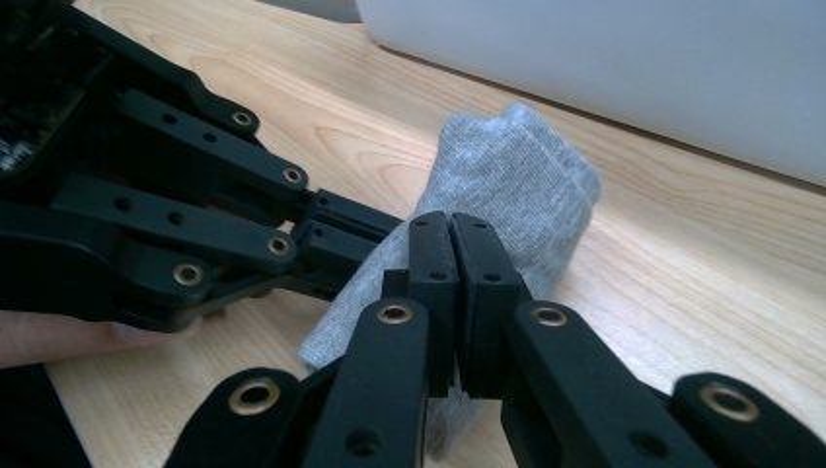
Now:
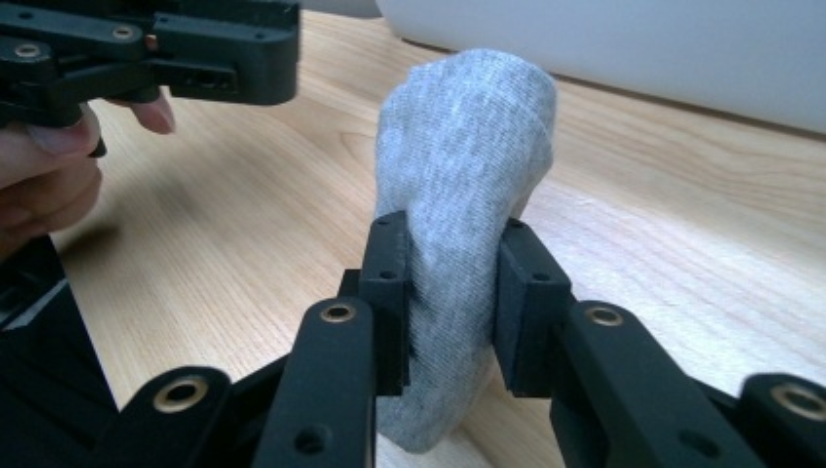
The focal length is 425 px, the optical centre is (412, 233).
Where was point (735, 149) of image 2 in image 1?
[676, 169]
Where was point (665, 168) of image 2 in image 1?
[620, 181]
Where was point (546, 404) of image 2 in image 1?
hidden
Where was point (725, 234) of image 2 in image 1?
[670, 239]
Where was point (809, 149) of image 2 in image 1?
[732, 174]
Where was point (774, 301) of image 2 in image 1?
[709, 295]
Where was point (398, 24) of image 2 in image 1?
[377, 32]
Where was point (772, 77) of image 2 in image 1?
[708, 110]
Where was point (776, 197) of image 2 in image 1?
[708, 211]
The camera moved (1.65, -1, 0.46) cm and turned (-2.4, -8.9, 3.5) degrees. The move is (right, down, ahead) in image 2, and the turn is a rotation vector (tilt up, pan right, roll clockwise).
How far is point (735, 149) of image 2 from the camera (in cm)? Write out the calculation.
Same point in image 1: (676, 169)
Lens distortion: small
With the camera's turn undone = (676, 169) rotated by (2.4, 8.9, -3.5) degrees = (775, 121)
Disparity in x = 775 − 735 = 40 px
Pixels from centre = 775 − 412 = 363 px
Depth = (focal length × move right − pixels from centre × move ahead) ÷ disparity = (425 × 1.65 − 363 × 0.46) ÷ 40 = (701.25 − 166.98) ÷ 40 = 534.27 ÷ 40 = 13.4 cm
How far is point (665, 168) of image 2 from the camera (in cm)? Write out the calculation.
Same point in image 1: (620, 181)
Lens distortion: small
With the camera's turn undone = (620, 181) rotated by (2.4, 8.9, -3.5) degrees = (707, 141)
Disparity in x = 707 − 665 = 42 px
Pixels from centre = 707 − 412 = 295 px
Depth = (focal length × move right − pixels from centre × move ahead) ÷ disparity = (425 × 1.65 − 295 × 0.46) ÷ 42 = (701.25 − 135.7) ÷ 42 = 565.55 ÷ 42 = 13.5 cm
